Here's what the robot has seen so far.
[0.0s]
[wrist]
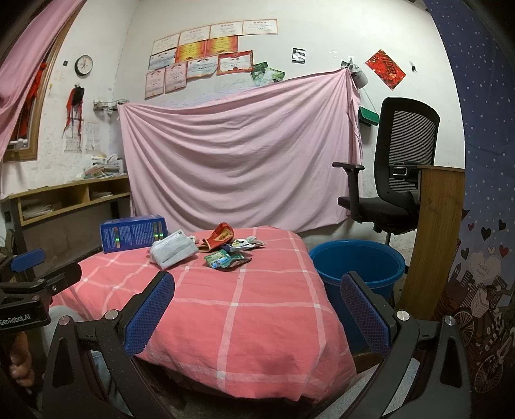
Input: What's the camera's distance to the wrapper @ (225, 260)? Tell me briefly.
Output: Around 0.353 metres.
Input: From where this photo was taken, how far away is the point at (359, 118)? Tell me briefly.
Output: Its depth is about 1.138 metres.
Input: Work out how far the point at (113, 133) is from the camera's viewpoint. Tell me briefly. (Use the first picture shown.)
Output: Maybe 1.290 metres.
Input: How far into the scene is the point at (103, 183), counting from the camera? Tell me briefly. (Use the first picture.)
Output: Around 1.091 metres.
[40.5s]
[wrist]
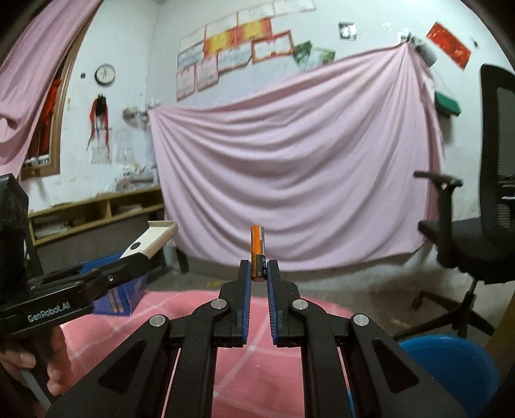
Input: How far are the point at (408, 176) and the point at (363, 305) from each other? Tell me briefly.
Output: roughly 0.697 metres
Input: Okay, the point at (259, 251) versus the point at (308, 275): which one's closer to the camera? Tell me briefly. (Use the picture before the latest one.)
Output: The point at (308, 275) is closer to the camera.
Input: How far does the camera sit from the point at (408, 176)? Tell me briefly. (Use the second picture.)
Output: Roughly 0.736 metres from the viewpoint.
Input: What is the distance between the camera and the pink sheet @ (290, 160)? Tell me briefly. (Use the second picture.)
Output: About 0.937 metres from the camera.
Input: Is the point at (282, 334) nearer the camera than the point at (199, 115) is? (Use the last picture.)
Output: Yes
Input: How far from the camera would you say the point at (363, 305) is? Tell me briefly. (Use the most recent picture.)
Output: Roughly 0.865 metres.
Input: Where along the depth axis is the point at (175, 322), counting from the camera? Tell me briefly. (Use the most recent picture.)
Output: 0.068 metres, roughly.
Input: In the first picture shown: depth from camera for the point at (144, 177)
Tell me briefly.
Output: Looks like 1.271 metres.
